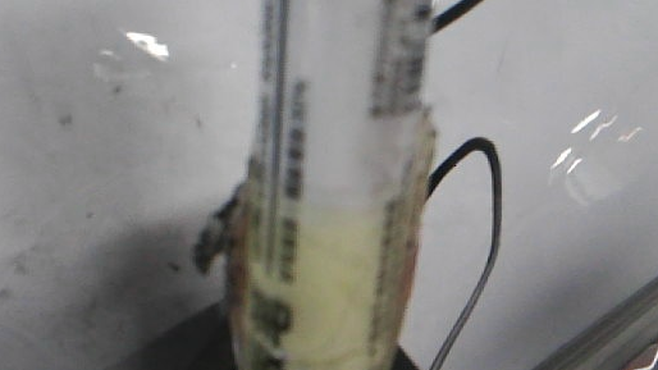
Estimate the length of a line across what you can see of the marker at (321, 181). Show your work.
Physical size ≈ 1.7 cm
Edges: (248, 176), (423, 189)
Apparent size = √((423 − 248)² + (189 − 176)²) = 175 px
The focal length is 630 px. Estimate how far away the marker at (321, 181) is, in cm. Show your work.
Distance = focal length × physical size ÷ apparent size = 630 × 1.7 ÷ 175 = 6.1 cm
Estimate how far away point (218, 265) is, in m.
0.114
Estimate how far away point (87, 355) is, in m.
0.104
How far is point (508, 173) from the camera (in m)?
0.161
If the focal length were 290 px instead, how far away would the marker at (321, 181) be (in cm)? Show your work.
Distance = focal length × physical size ÷ apparent size = 290 × 1.7 ÷ 175 = 2.8 cm
